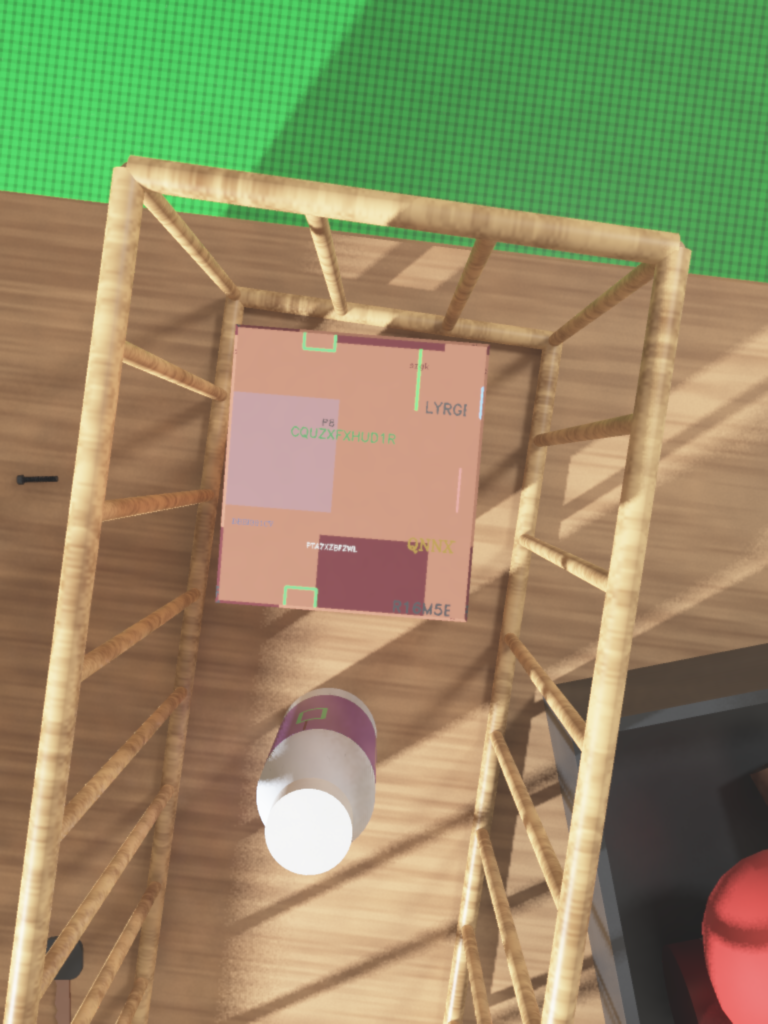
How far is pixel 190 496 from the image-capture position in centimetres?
41.2

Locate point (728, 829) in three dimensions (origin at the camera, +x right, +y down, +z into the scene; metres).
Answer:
(0.161, 0.148, 0.482)

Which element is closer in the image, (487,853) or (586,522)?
(487,853)

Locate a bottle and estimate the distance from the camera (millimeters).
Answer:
(319, 780), 365 millimeters

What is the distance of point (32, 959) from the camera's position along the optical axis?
0.913 ft

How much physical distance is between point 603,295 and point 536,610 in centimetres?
17.7

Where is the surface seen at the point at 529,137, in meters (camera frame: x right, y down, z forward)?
(0.183, -0.472, 1.300)

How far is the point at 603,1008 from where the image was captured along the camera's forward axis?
0.484 meters

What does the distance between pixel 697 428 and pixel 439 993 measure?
292mm

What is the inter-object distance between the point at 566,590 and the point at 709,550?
0.069m

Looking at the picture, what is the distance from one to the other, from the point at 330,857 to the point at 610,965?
0.149 metres

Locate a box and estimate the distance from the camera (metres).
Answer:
[352, 473], 0.253 metres

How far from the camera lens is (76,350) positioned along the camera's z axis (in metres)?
0.475

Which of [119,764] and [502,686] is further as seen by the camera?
[502,686]

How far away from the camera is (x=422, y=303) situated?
18.69 inches

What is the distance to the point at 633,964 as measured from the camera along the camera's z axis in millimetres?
485

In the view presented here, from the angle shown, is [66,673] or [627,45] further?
[627,45]

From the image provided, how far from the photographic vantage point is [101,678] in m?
0.482

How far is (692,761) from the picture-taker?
481 mm
